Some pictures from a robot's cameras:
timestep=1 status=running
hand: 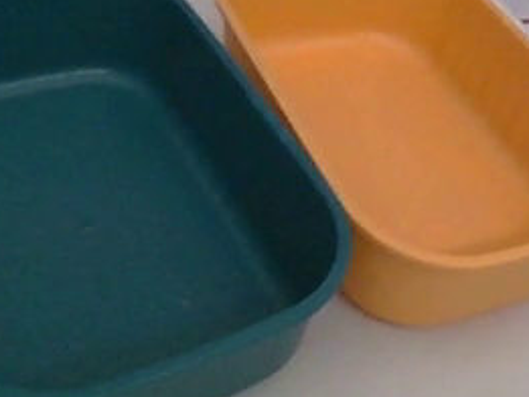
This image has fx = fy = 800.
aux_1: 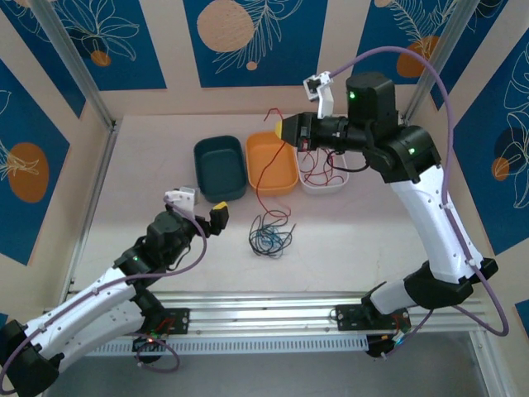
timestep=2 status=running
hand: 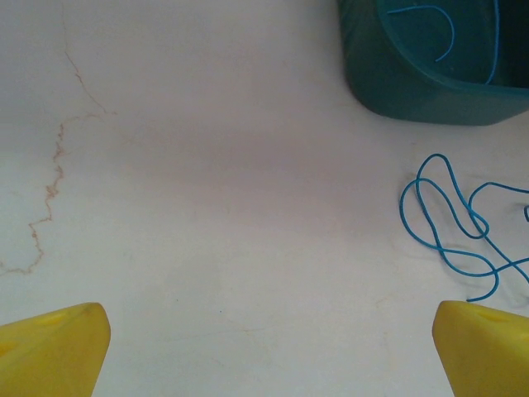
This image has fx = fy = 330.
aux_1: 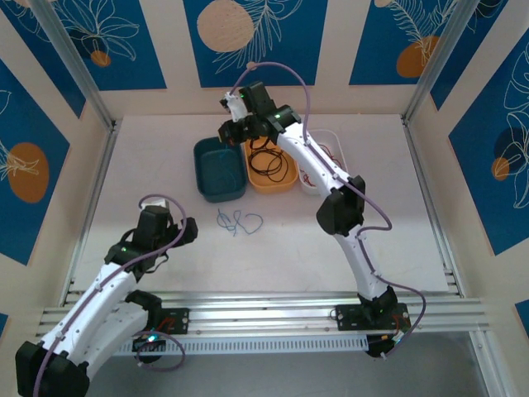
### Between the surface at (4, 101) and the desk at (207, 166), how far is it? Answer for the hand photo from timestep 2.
4.8 inches

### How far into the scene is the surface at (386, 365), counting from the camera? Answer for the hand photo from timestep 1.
14.0 inches

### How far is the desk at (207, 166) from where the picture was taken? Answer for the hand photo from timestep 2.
7.9 inches

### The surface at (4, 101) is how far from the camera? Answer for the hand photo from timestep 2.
7.3 inches

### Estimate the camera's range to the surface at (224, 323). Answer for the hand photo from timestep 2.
7.2 inches

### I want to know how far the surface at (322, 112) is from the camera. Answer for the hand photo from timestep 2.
8.9 inches

